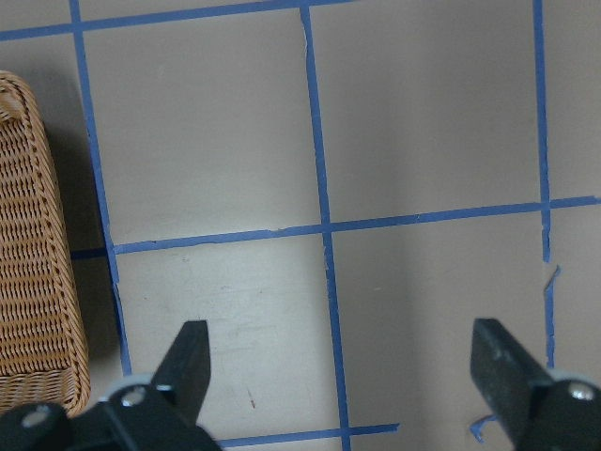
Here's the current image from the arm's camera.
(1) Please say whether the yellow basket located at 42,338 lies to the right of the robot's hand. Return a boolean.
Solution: False
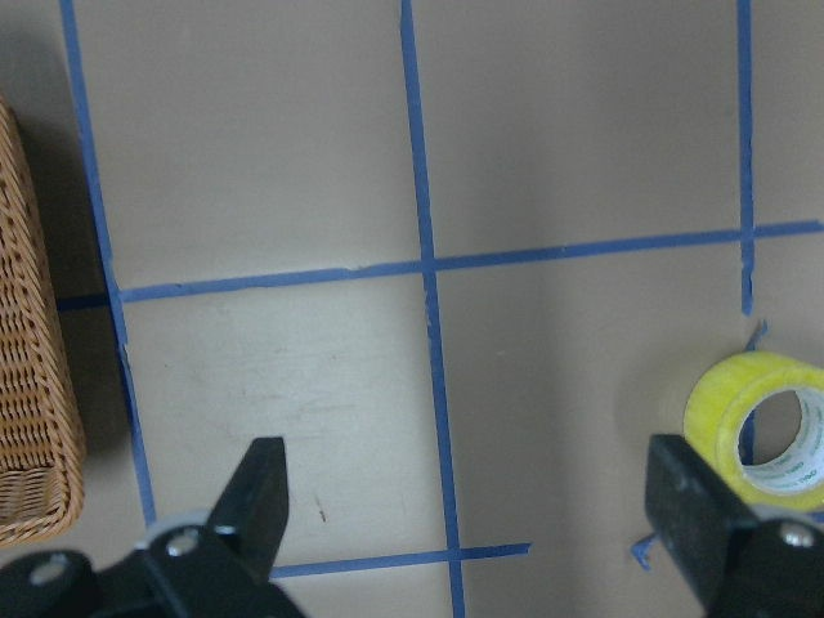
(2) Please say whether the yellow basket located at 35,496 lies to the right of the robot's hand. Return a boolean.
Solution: False
